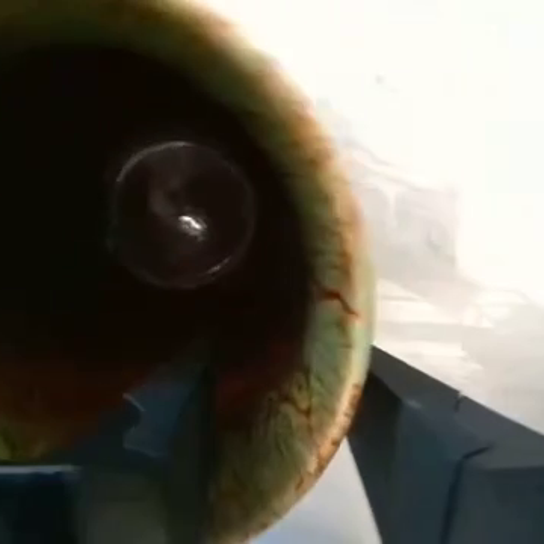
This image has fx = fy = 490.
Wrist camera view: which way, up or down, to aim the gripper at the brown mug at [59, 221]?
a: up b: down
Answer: a: up
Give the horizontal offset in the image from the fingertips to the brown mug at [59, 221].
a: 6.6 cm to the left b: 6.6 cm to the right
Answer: a: 6.6 cm to the left
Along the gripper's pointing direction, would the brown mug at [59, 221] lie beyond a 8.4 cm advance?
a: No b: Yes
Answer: a: No
